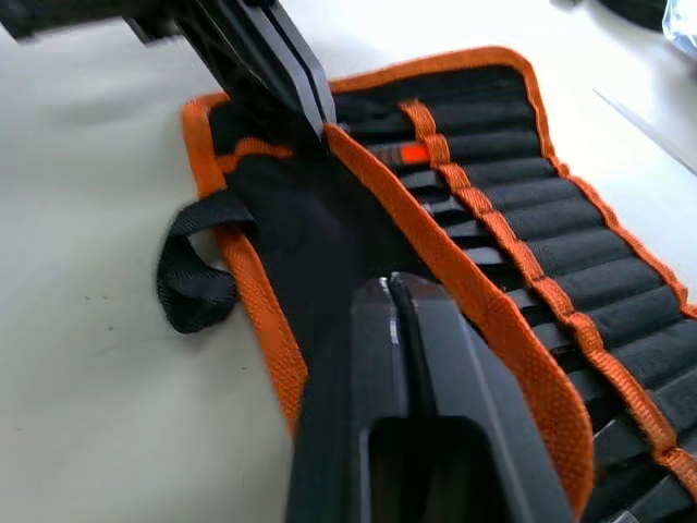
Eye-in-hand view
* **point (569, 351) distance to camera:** 135 mm
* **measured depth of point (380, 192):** 153 mm
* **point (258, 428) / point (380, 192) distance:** 87 mm
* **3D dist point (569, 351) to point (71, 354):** 142 mm
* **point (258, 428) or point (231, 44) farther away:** Point (231, 44)
